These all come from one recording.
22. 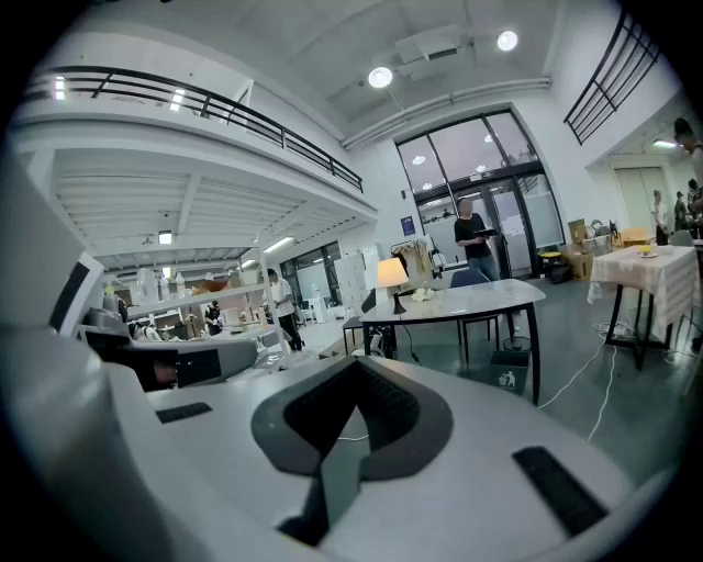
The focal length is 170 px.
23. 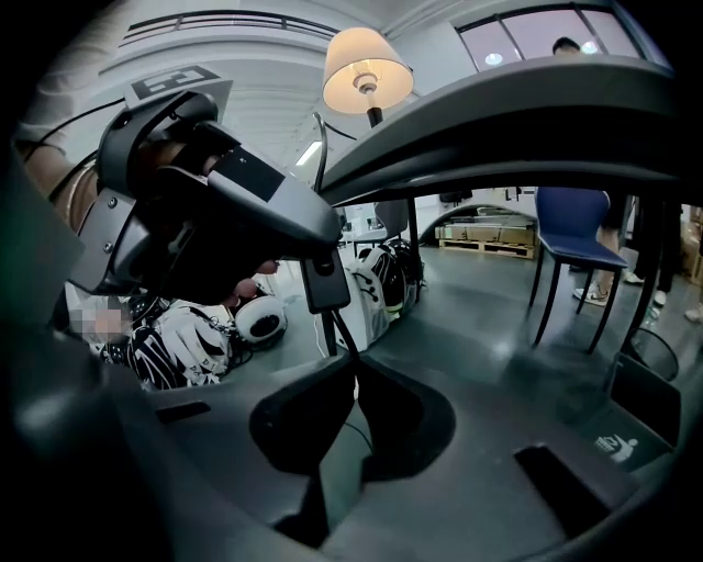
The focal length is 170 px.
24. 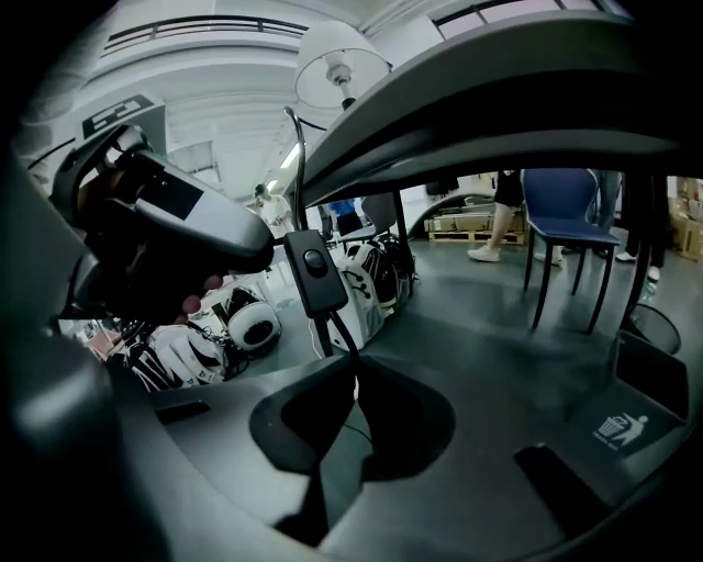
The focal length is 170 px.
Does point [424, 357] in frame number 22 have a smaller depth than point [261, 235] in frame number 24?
no

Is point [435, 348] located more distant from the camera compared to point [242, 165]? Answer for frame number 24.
no

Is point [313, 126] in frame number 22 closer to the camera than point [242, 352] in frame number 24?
no

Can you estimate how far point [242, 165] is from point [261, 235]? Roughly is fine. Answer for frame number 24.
about 469cm

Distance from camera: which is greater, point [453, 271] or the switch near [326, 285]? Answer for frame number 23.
point [453, 271]

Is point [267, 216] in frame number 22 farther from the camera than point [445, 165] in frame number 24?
yes

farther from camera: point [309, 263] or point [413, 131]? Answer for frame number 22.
point [309, 263]

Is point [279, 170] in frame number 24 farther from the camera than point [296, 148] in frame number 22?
yes

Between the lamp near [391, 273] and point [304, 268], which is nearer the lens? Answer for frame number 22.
the lamp near [391, 273]

